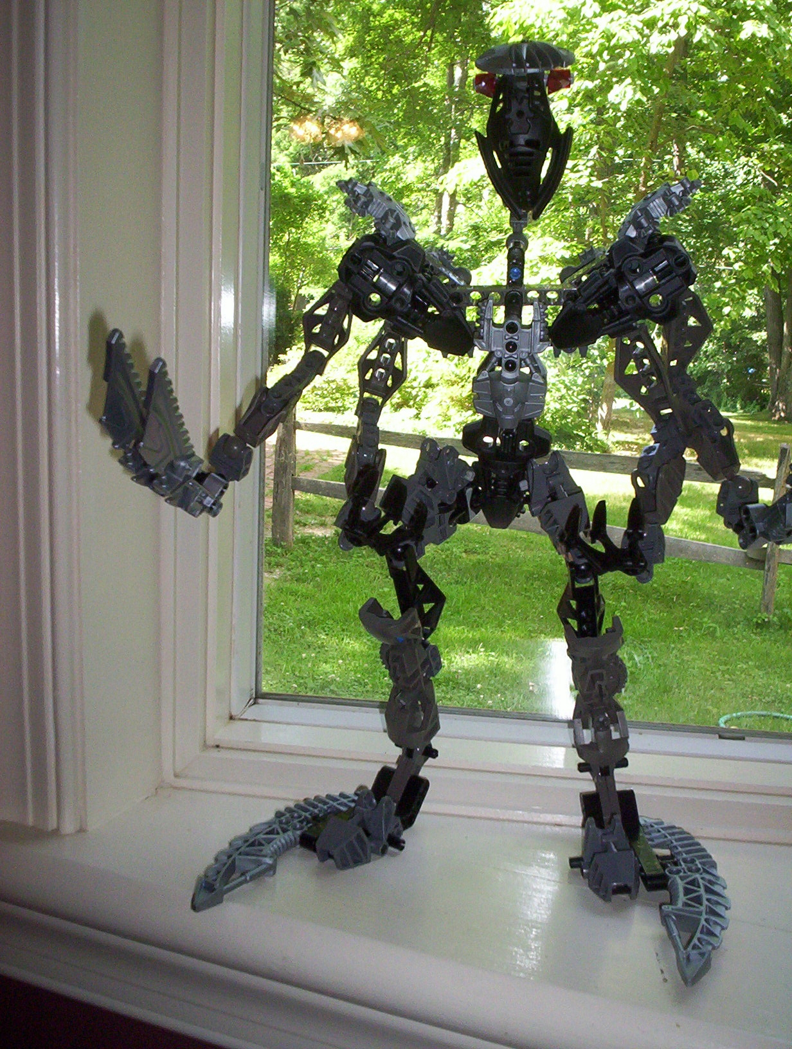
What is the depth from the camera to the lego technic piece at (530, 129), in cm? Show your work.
Opposite edges: (525, 42), (519, 219)
Actual size across the view ≈ 7.5 cm
Apparent size = √((525 - 519)² + (219 - 42)²) = 177 px
Focal length ≈ 1150 px
Distance from the camera = focal length × actual size / apparent size = 1150 × 7.5 / 177 = 48.7 cm
